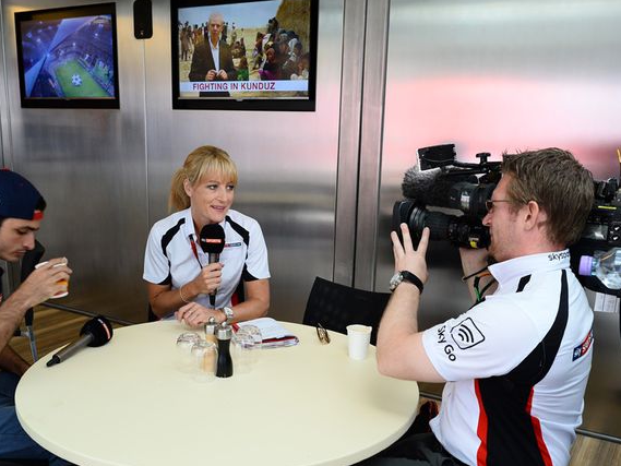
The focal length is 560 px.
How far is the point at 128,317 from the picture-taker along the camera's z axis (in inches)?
176

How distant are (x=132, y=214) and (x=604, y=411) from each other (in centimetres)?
342

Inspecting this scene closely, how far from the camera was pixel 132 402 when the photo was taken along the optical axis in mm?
1461

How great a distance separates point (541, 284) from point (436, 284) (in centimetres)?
192

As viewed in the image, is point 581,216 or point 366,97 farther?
point 366,97

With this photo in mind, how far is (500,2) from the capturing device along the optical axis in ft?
9.45

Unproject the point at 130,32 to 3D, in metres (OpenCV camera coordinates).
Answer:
(-1.33, -1.48, 4.10)

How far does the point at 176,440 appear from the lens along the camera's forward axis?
128cm

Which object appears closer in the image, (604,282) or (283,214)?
(604,282)

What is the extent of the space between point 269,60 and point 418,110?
1046mm

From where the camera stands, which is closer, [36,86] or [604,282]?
[604,282]

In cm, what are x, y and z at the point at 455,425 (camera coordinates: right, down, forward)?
(37, 49, 142)

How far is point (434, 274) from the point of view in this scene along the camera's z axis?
327 cm

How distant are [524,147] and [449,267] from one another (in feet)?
2.57

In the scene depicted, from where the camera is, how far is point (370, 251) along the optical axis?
3.43m

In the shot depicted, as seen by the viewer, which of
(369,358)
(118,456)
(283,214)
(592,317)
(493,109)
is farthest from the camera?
(283,214)

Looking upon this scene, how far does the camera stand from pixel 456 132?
3092 millimetres

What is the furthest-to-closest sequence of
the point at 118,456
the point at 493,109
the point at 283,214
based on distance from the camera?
the point at 283,214 → the point at 493,109 → the point at 118,456

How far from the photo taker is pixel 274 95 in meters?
3.60

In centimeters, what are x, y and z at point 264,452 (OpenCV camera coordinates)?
(-10, 49, 124)

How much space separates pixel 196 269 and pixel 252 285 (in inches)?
10.1

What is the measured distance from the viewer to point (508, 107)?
9.68 feet

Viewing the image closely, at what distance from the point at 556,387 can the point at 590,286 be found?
1.34ft
